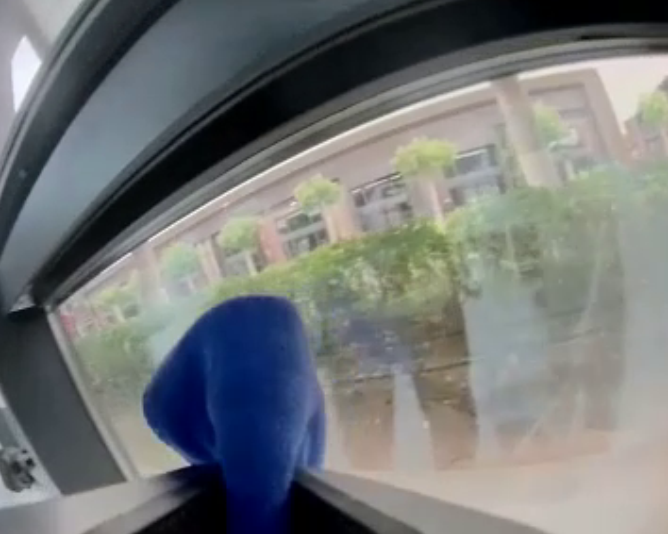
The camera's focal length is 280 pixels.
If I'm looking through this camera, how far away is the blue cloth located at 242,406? 0.082 m or so.
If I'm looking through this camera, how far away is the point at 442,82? 0.147 m or so.
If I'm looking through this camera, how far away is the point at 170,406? 0.087 m or so.
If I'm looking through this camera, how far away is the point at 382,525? 0.053 m or so.
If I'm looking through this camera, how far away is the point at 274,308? 0.106 m or so.
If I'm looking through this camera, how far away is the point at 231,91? 0.106 m or so.
